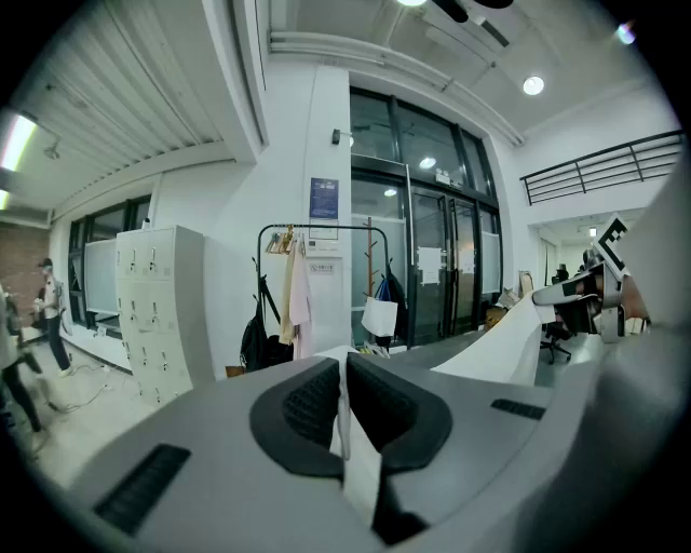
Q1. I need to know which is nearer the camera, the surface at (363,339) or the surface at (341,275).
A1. The surface at (341,275)

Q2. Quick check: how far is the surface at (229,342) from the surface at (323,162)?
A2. 2.25 meters

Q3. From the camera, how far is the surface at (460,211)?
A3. 2.58 meters

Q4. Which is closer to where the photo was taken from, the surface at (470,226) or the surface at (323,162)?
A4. The surface at (323,162)

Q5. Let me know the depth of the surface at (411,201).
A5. 2.32 meters

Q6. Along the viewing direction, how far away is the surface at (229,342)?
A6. 1.47 meters

